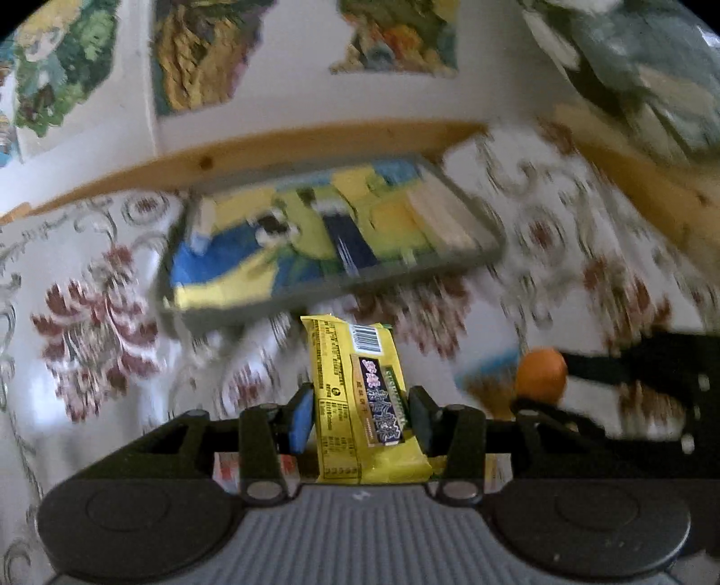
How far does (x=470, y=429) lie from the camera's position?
3.36 inches

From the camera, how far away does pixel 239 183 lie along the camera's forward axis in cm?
44.6

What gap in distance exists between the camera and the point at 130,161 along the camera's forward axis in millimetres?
420

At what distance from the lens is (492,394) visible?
0.284 m

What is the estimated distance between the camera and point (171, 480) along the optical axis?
0.056 meters

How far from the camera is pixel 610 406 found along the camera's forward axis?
0.768 feet

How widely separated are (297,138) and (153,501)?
0.495 metres

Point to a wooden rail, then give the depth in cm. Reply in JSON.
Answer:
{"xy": [270, 153], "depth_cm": 44.3}

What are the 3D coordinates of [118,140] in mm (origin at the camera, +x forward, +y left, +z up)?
(391, 412, 289)

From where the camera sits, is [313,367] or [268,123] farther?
[268,123]

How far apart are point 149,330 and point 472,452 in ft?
1.090

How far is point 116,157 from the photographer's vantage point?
40.6 cm

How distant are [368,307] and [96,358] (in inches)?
11.09

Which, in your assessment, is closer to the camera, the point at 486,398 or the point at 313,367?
the point at 313,367

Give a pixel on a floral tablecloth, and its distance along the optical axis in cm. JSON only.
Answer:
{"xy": [95, 324], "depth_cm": 26.0}

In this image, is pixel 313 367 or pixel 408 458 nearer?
pixel 408 458

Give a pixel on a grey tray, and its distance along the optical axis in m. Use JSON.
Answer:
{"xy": [486, 252], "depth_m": 0.343}

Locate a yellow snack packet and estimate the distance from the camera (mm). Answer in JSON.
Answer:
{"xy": [360, 396], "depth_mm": 147}

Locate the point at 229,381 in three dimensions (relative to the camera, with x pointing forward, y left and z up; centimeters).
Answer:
(27.9, 12.0, -6.2)

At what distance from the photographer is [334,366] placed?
0.156 m

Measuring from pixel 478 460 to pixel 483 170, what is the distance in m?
0.438
